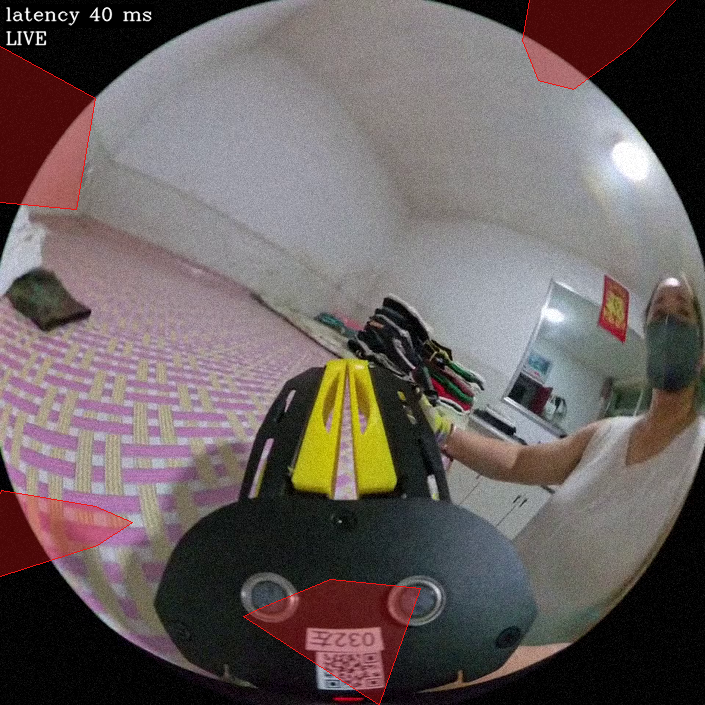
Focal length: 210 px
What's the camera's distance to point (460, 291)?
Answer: 2.41 m
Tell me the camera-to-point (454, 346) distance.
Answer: 2.38 m
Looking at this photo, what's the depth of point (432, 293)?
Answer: 2.62 m
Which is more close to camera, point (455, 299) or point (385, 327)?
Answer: point (385, 327)
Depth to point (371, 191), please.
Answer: 2.31 m
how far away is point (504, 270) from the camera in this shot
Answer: 2.09 m
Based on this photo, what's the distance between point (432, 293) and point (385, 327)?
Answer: 1.67 m
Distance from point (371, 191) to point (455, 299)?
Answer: 1.90 m
